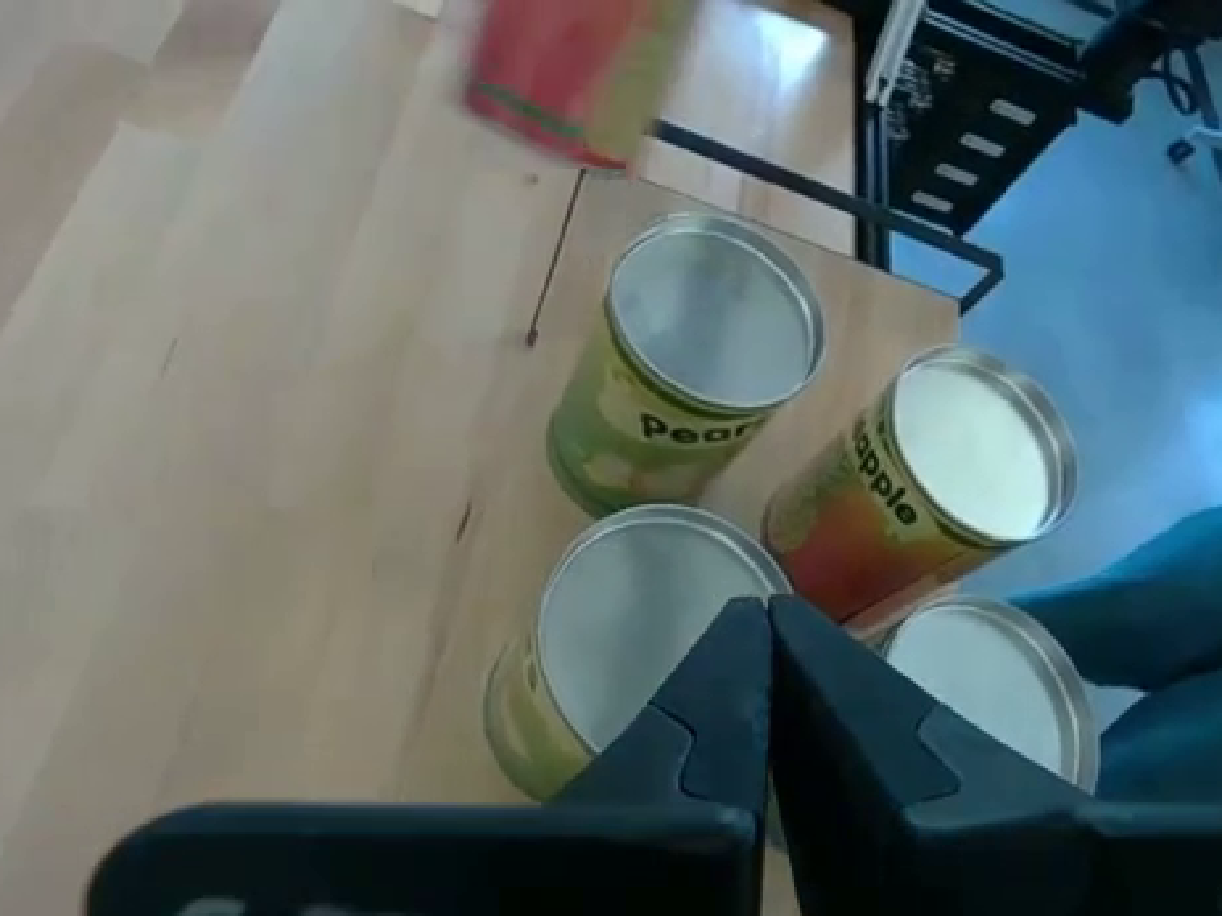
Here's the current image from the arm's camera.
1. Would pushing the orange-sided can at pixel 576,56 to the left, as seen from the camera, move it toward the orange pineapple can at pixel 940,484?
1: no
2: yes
1
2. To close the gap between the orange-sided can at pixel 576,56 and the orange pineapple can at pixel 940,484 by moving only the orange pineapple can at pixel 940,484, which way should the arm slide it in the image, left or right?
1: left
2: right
1
